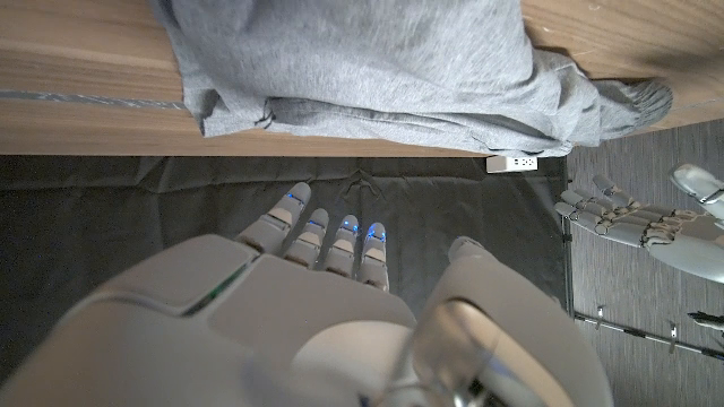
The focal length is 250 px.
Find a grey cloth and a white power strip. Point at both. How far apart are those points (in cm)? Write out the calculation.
Grey cloth: at (320, 74), depth ≈ 16.7 cm
White power strip: at (499, 164), depth ≈ 74.7 cm
Difference in the image plane ≈ 44.9 cm
Depth difference = 74.7 - 16.7 = 58.0 cm
Distance = sqrt(difference in the image plane^2 + depth difference^2) = sqrt(44.9^2 + 58.0^2) = 73.3 cm
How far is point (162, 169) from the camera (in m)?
0.44
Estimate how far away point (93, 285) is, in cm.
40.9
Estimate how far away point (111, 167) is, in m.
0.42
